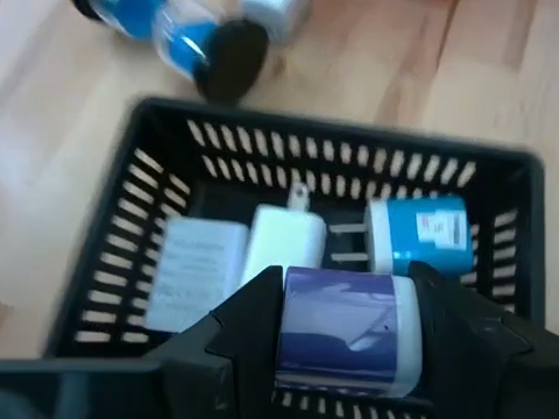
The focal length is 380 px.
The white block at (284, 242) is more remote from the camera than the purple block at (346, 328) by 5.3 centimetres.
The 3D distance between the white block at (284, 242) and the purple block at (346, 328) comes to 5.7 centimetres.
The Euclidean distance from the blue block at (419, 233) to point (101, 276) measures 12.0 centimetres.
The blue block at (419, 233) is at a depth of 14.2 centimetres.
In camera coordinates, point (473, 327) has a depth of 6.5 centimetres.
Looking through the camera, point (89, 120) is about 21.5 centimetres away.
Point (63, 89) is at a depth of 22.3 centimetres.
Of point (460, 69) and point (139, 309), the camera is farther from point (460, 69).
